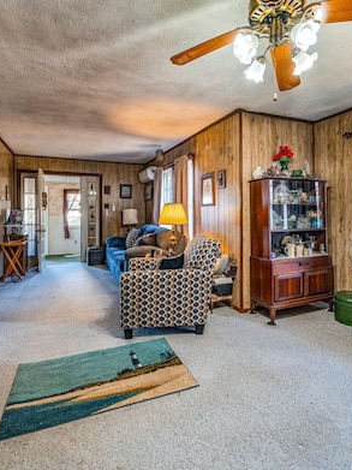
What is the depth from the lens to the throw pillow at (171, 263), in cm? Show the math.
Edges: (159, 266), (184, 261)
True size across the line of sight ≈ 26.4 cm
Apparent size = √((184 - 159)² + (266 - 261)²) = 25 px
Focal length ≈ 290 px
Depth = focal length × true size / apparent size = 290 × 26.4 / 25 = 306.2 cm
